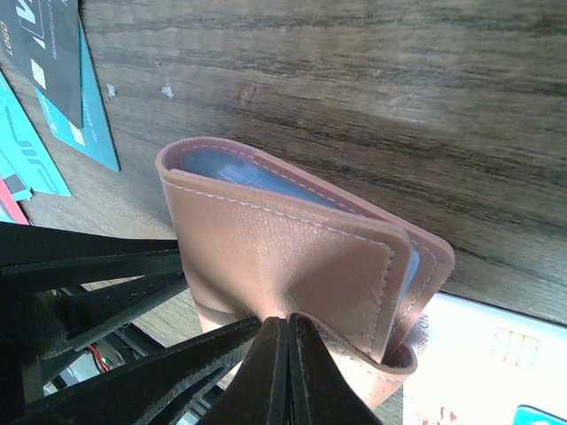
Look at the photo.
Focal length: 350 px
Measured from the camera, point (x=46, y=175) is 0.21 metres away.
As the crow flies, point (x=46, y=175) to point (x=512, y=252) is 0.24 metres.
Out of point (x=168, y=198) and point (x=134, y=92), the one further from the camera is point (x=134, y=92).
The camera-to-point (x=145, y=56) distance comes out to 0.11 metres.
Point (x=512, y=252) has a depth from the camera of 0.07 metres.
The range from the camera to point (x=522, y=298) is 0.08 metres.
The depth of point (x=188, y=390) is 0.11 metres.
